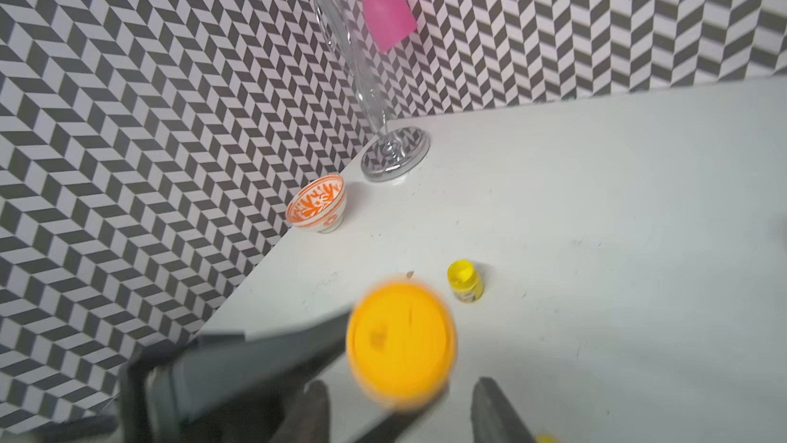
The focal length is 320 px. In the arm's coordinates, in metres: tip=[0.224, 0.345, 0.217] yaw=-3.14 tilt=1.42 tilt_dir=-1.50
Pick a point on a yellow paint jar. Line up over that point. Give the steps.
Yellow paint jar: at (464, 281)
Where the gripper would land: (389, 394)
Offset right in the image ≈ 0.006 m
Offset up in the image ≈ 0.181 m
Image right, in the arm's axes = (cos(yaw), sin(yaw)) = (cos(-3.14), sin(-3.14)) = (-1.000, -0.002)
Image up, in the arm's axes = (-sin(yaw), cos(yaw)) = (0.002, -1.000)
Move = offset right · image right + offset up · image up = 0.006 · (-1.000, -0.002) + 0.181 · (0.002, -1.000) = (-0.006, -0.181) m
Target = tip + move = (0.224, 0.345) + (-0.006, -0.181) = (0.218, 0.164) m
Length of the move = √((-0.006)² + (-0.181)²) = 0.181 m
Lined up before moving (within 0.02 m)? 0.181 ≥ 0.02, so no
